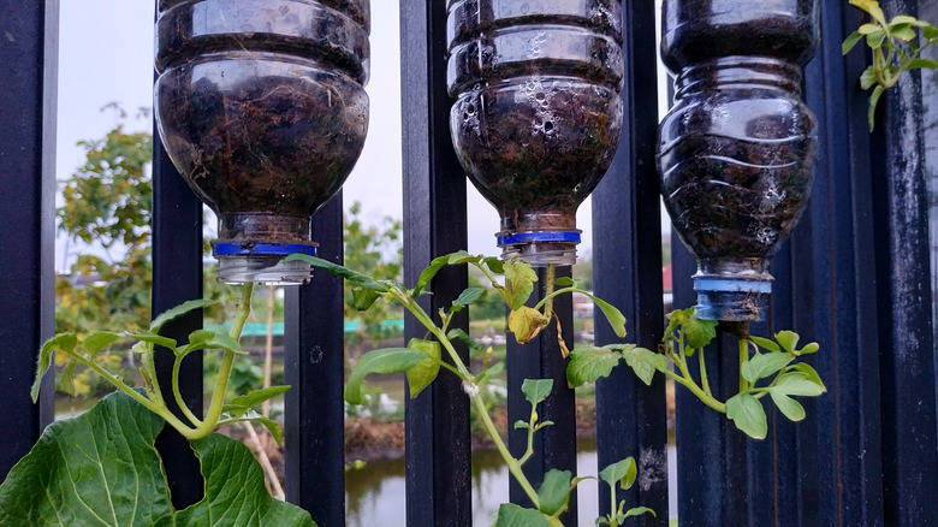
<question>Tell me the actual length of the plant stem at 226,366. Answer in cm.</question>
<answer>Physically, the plant stem at 226,366 is about 6.4 centimetres in length.</answer>
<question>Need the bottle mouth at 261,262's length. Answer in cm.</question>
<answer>Measured along its longest side, the bottle mouth at 261,262 is about 4.0 centimetres.</answer>
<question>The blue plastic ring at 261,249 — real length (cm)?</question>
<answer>The physical length of the blue plastic ring at 261,249 comes to roughly 4.0 centimetres.</answer>
